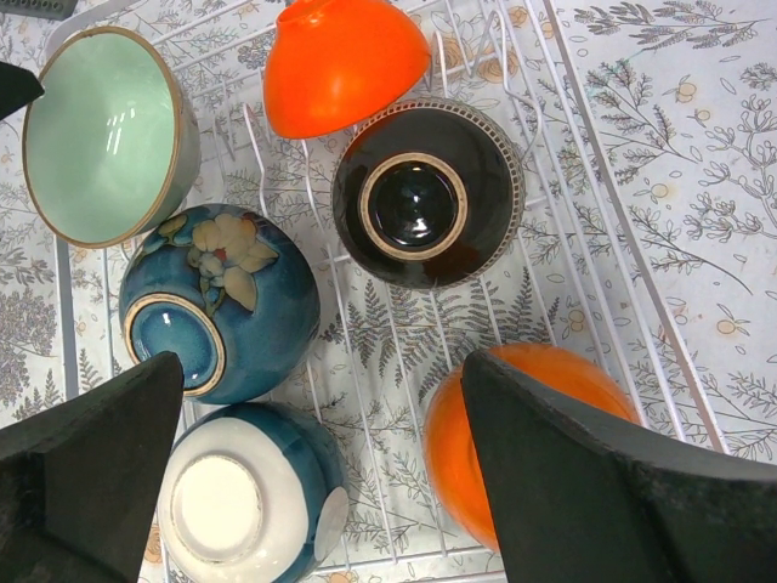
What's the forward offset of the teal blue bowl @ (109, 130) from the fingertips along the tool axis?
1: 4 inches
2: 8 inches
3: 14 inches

2

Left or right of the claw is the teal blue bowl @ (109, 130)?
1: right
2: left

2

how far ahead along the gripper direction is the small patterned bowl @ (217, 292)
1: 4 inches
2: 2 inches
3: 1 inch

1

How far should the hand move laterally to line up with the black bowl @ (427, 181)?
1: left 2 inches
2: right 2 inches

2

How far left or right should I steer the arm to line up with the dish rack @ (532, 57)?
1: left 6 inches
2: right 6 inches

2

